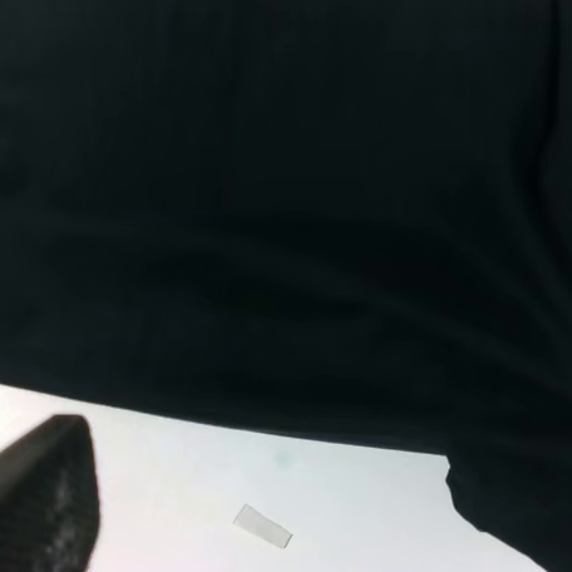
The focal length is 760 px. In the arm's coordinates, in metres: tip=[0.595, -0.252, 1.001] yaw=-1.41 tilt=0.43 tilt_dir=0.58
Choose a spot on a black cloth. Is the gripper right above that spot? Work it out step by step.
Black cloth: at (404, 208)
Where the gripper would land: (443, 332)
Offset right in the picture ≈ -0.019 m
Offset up in the picture ≈ 0.058 m
Picture right, in the arm's axes = (cos(yaw), sin(yaw)) = (cos(-1.41), sin(-1.41)) = (0.160, -0.987)
Picture up, in the arm's axes = (-sin(yaw), cos(yaw)) = (0.987, 0.160)
Move = offset right × picture right + offset up × picture up = -0.019 × (0.160, -0.987) + 0.058 × (0.987, 0.160) = (0.054, 0.028) m
Target = tip + move = (0.595, -0.252) + (0.054, 0.028) = (0.649, -0.224) m
Distance to move = √(0.054² + 0.028²) = 0.061 m
Lined up (within 0.02 m)? 0.061 ≥ 0.02, so no
